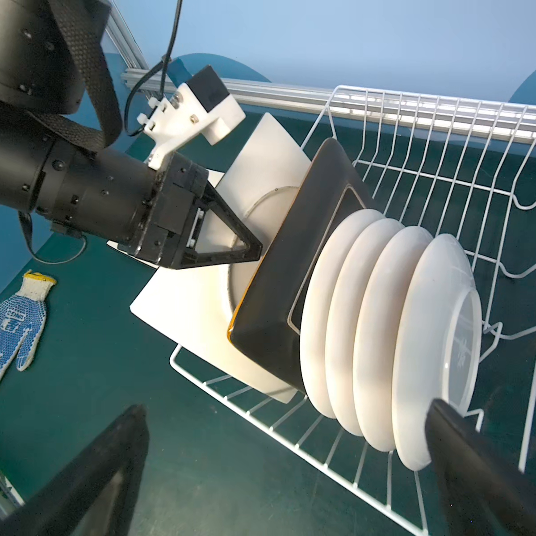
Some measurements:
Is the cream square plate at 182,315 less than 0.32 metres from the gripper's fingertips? Yes
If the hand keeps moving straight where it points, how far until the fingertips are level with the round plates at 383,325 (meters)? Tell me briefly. Roughly 0.112 metres.
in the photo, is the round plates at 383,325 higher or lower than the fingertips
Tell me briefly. In the photo, the round plates at 383,325 appears higher than the fingertips.
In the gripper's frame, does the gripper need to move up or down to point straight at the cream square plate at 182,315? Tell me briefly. The gripper should go down.
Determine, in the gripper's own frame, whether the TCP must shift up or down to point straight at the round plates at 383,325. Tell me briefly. Move down.
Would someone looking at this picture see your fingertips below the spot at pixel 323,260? Yes.
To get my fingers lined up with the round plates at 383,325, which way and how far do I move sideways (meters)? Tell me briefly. Estimate: 0.079 metres right.
